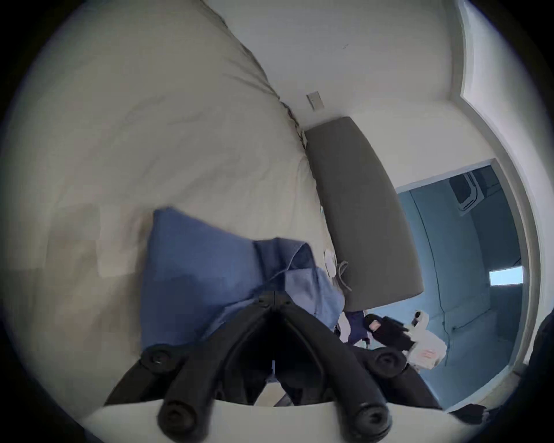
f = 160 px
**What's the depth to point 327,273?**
around 655 millimeters

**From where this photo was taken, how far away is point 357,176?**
around 990 millimeters

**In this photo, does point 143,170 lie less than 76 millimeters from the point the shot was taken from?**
no

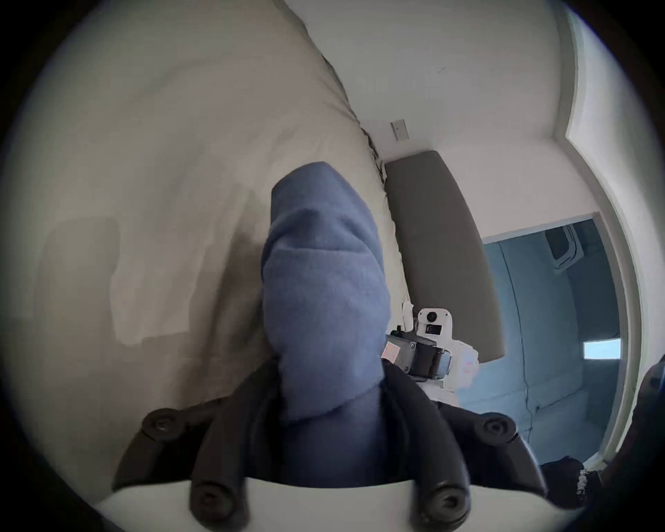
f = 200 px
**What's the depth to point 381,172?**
around 1330 millimeters

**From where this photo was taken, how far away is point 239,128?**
around 120 millimeters

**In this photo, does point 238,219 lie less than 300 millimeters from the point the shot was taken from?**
yes

